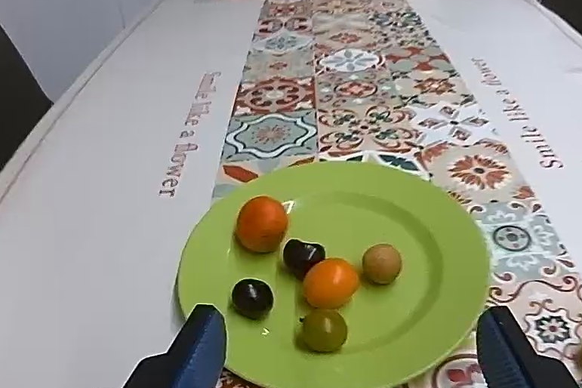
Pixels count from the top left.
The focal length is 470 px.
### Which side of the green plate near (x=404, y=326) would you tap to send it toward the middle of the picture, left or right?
right

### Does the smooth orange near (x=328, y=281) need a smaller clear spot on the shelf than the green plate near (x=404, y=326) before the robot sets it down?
yes

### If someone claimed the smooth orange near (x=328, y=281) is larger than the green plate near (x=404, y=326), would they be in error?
yes

